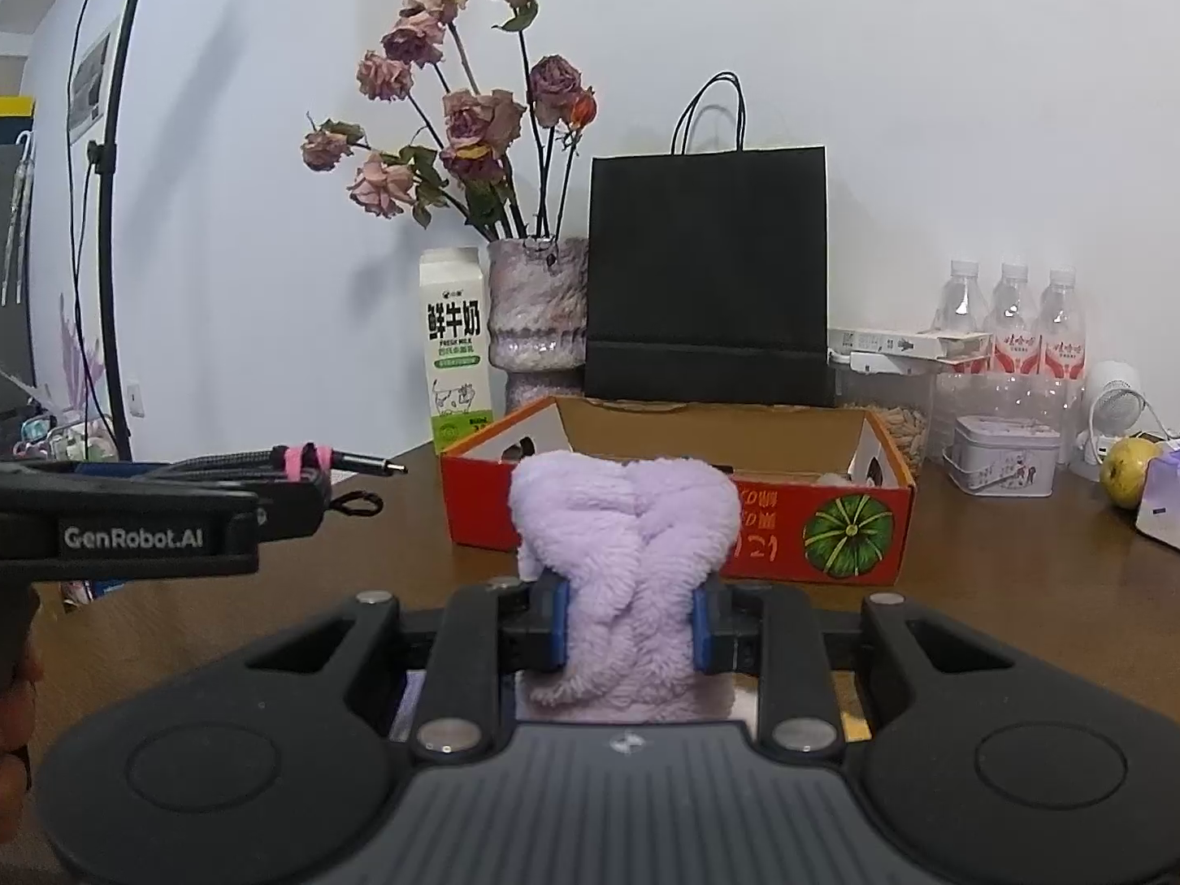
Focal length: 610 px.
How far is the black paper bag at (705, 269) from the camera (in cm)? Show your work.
Physical size ≈ 25.2 cm
Edges: (702, 155), (709, 402)
Size in pixels = √((709 - 702)² + (402 - 155)²) = 247 px
Depth = focal length × physical size / size in pixels = 610 × 25.2 / 247 = 62.2 cm
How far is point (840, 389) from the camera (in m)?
0.579
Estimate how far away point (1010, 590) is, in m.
0.339
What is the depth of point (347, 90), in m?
0.806
